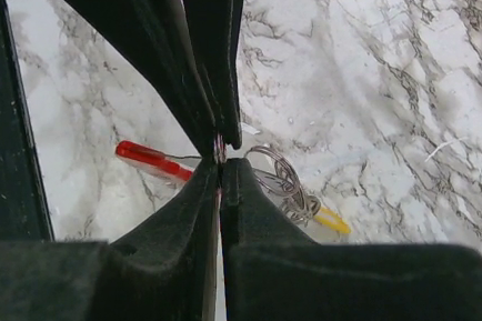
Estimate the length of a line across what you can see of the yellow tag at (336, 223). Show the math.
Real size ≈ 2.7 cm
Endpoints: (317, 211), (349, 232)
Apparent size = √((349 − 317)² + (232 − 211)²) = 38 px
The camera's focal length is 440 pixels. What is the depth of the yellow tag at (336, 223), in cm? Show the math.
Depth = focal length × real size / apparent size = 440 × 2.7 / 38 = 31.3 cm
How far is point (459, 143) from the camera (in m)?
0.34
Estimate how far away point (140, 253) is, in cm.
6.9
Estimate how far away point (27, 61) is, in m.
0.39
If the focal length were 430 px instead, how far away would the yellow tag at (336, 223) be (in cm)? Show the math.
Depth = focal length × real size / apparent size = 430 × 2.7 / 38 = 30.6 cm
